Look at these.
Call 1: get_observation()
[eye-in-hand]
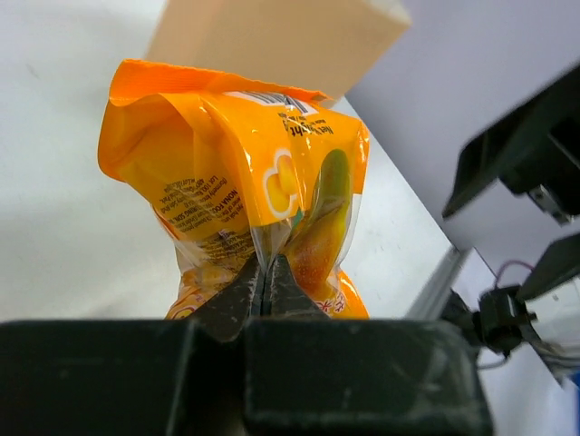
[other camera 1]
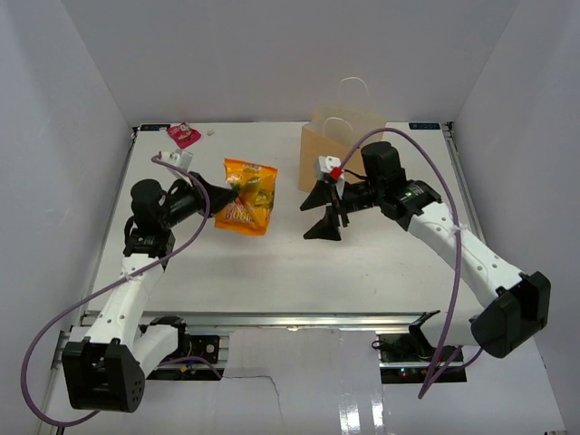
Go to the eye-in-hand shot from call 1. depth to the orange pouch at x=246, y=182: 11.6 cm
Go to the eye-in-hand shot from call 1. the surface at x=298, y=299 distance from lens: 9.3 cm
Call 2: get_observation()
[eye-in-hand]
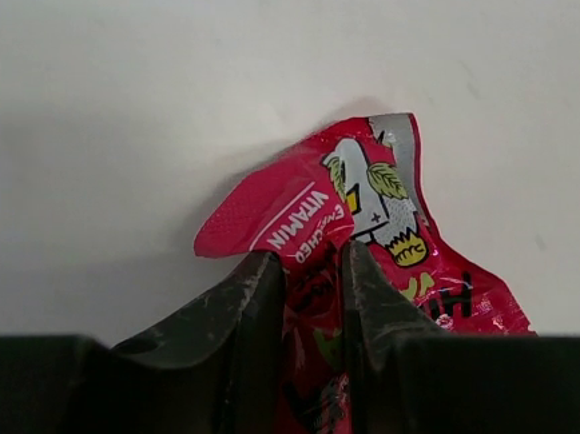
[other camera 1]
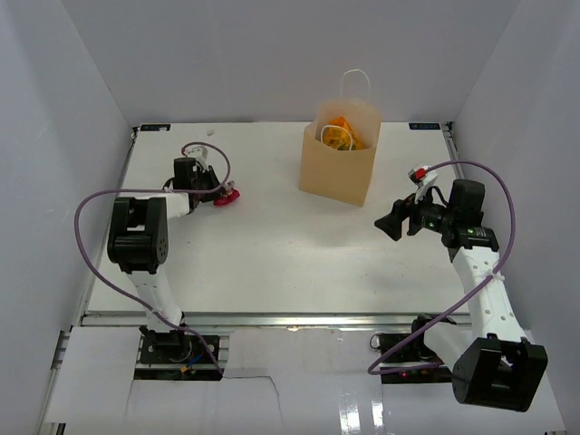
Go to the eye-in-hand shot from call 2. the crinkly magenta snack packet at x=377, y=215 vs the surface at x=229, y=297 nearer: The surface at x=229, y=297
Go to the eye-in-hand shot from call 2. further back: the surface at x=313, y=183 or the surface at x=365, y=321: The surface at x=313, y=183
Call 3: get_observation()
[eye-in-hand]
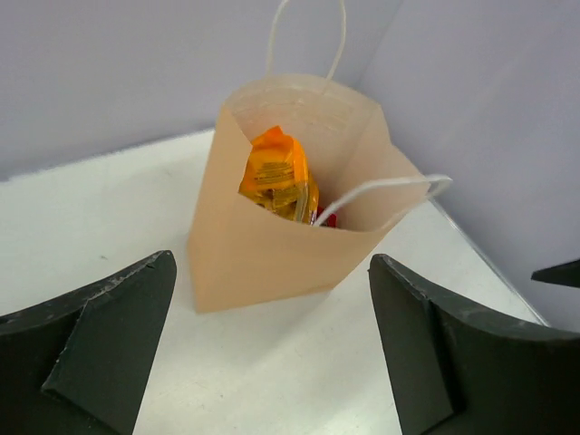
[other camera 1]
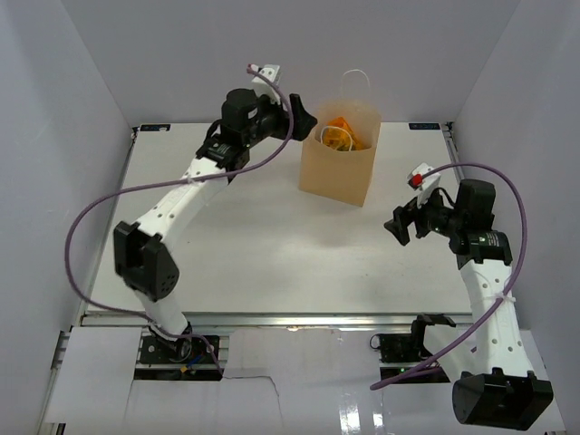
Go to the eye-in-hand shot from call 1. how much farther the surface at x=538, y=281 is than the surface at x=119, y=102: 12.2 cm
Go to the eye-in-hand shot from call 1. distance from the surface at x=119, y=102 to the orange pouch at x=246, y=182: 5.2 cm
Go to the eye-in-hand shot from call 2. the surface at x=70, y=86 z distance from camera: 14.1 cm
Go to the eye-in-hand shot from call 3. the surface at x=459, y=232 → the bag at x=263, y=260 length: 49.6 cm
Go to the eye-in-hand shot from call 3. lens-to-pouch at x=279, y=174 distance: 37.4 cm
